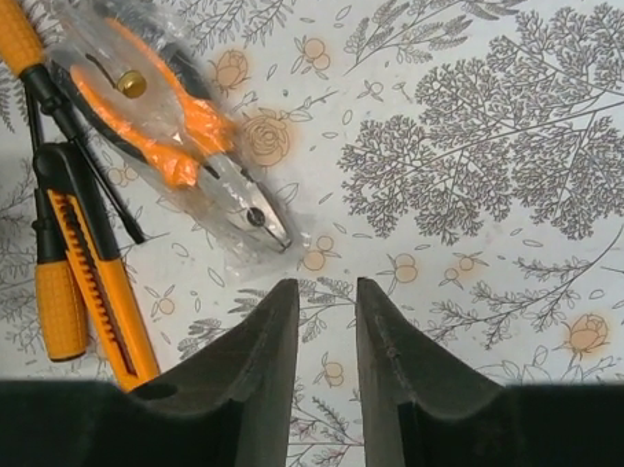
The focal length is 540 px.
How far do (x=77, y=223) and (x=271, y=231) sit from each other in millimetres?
108

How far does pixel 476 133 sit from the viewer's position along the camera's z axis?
25.5 cm

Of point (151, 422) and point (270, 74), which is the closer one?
point (151, 422)

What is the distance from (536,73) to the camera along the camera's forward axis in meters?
0.244

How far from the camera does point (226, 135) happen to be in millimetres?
266

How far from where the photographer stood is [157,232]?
29.9 cm

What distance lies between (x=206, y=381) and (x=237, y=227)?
0.207m

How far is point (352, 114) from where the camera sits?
26.6 cm

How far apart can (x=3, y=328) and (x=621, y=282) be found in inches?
13.61

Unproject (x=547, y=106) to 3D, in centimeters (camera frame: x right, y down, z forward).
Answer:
(11.0, -5.9, 24.6)

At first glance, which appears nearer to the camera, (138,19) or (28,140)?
(138,19)

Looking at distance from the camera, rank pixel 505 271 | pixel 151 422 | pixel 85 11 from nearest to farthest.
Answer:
pixel 151 422, pixel 505 271, pixel 85 11

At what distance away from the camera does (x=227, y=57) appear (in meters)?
0.275

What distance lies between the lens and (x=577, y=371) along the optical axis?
0.262 metres

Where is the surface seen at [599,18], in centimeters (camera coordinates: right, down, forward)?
(13.0, -9.7, 23.5)

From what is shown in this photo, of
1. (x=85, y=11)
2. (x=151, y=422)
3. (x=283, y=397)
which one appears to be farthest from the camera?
(x=85, y=11)

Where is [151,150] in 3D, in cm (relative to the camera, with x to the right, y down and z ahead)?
(-8.0, -4.2, 27.1)

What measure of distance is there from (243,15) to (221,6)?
13 millimetres

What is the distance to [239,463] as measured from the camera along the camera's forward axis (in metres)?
0.063

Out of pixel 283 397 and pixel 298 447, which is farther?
pixel 298 447

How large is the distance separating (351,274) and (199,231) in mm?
85

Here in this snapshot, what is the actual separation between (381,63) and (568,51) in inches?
3.38

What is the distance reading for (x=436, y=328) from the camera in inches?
10.79
